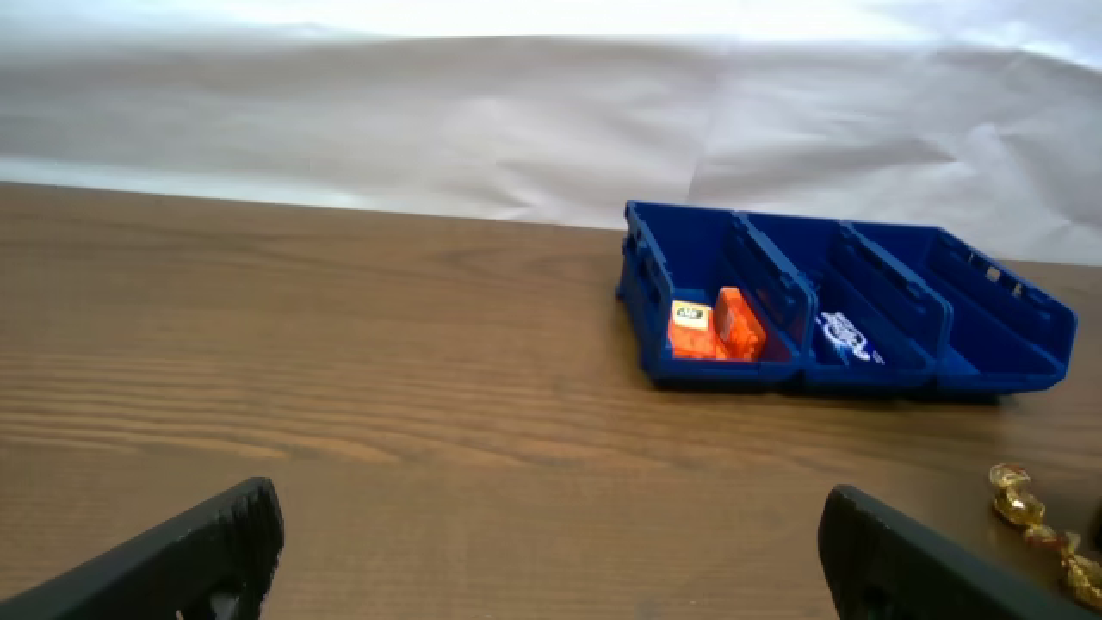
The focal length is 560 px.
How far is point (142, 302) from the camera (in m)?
0.412
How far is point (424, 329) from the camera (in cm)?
42.3
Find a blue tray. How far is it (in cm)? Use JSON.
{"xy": [966, 328], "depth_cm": 45.3}
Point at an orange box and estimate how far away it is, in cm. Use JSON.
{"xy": [741, 333], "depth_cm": 39.1}
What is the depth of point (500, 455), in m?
0.325
